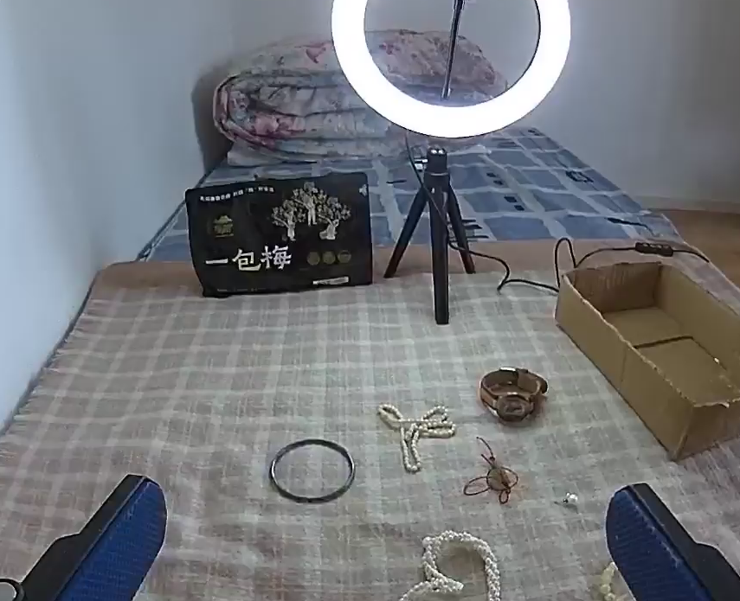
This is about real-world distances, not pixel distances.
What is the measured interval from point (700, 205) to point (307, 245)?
1.994 meters

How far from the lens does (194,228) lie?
66.5 centimetres

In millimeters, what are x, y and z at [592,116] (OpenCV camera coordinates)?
(824, -700, 1797)

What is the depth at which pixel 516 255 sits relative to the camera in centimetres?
78.8

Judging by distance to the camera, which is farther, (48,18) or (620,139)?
(620,139)

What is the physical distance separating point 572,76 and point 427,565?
6.038 ft

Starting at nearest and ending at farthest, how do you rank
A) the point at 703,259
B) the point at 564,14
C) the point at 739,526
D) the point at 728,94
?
1. the point at 739,526
2. the point at 564,14
3. the point at 703,259
4. the point at 728,94

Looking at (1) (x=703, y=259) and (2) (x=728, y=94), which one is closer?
(1) (x=703, y=259)

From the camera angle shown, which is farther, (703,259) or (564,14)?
(703,259)

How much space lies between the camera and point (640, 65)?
1.687 metres

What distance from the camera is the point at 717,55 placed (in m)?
1.634

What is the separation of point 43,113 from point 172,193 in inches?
21.04

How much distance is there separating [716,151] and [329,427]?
7.049ft

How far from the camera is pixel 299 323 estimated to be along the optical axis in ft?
2.091

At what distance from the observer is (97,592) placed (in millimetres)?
76

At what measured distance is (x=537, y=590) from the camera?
0.319 m

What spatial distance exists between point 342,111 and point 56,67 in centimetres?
81.4

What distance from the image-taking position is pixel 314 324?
0.632 meters

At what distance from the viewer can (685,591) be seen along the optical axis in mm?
68

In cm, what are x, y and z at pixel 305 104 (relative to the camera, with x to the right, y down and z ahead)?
(-16.1, -49.4, 127.4)

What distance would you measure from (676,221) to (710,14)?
2.867 ft

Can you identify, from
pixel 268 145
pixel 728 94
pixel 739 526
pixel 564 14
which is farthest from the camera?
pixel 728 94

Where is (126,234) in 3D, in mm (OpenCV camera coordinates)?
(-419, -118, 852)
